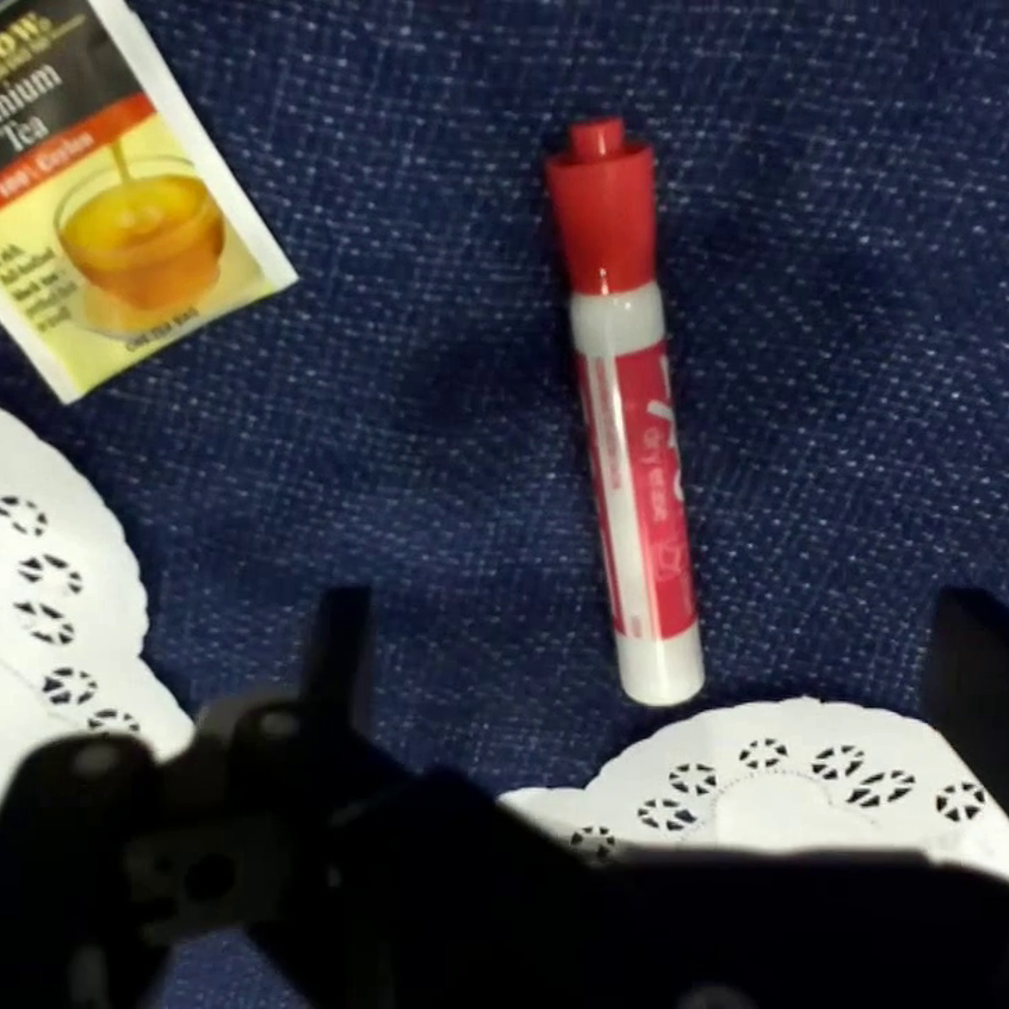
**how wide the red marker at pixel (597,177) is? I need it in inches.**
Probably around 0.6 inches.

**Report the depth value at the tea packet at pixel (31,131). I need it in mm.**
That's 176 millimetres.

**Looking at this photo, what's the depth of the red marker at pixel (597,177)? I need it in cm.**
Estimated at 16.4 centimetres.

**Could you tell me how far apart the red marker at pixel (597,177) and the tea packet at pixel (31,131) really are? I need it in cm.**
I get 9.6 centimetres.

